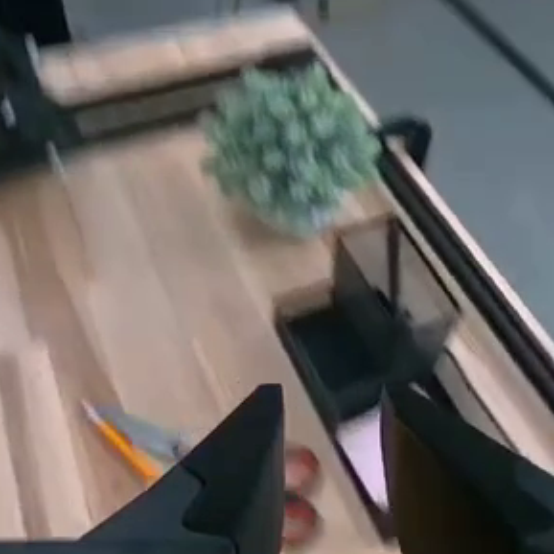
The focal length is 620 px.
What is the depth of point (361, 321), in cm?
49.4
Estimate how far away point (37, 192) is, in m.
0.62
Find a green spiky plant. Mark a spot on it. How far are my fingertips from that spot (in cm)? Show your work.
Where the fingertips would meet: pixel (342, 406), depth: about 10.9 cm
Green spiky plant: pixel (294, 142), depth: about 49.2 cm
Forward = object depth - fingertip depth = 49.2 - 10.9 = 38.3 cm
Right of the fingertips: about -0.1 cm
Down from the fingertips: about -14.3 cm
Straight-line distance = sqrt(forward^2 + right^2 + down^2) = sqrt(38.3^2 + (-0.1)^2 + (-14.3)^2) = 40.9 cm
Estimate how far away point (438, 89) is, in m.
2.11
